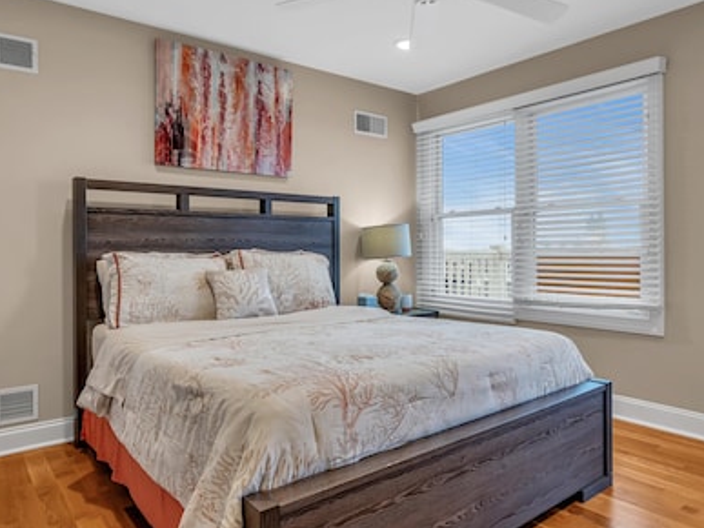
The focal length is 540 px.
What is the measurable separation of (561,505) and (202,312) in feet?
6.98

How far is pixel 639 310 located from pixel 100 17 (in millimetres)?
3762

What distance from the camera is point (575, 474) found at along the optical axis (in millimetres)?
2257

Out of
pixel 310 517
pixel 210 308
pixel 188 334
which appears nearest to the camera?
pixel 310 517

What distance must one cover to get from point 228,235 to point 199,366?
1864mm

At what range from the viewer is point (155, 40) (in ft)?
11.8

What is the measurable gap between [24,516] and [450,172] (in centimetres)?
364

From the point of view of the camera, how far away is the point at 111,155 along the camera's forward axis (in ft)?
11.5

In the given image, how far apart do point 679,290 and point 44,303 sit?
370 centimetres

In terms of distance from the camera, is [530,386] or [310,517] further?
[530,386]

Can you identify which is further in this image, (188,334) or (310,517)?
(188,334)

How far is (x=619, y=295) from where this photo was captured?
3319mm

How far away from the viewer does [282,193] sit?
161 inches

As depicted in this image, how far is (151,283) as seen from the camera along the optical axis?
3.14 m

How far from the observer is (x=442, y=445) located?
1772 millimetres

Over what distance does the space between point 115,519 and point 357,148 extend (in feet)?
10.3

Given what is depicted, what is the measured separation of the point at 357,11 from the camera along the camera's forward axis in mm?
3199

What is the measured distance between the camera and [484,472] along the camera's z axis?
6.25 feet

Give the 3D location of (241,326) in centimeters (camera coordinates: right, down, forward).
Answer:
(-57, 33, 294)

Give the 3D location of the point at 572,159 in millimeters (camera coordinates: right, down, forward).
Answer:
(1547, -733, 3600)

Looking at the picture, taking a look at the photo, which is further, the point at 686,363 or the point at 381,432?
the point at 686,363

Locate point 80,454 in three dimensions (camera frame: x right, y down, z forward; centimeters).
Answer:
(-145, 103, 318)

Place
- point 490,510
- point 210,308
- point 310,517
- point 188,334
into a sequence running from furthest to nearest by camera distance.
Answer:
point 210,308, point 188,334, point 490,510, point 310,517
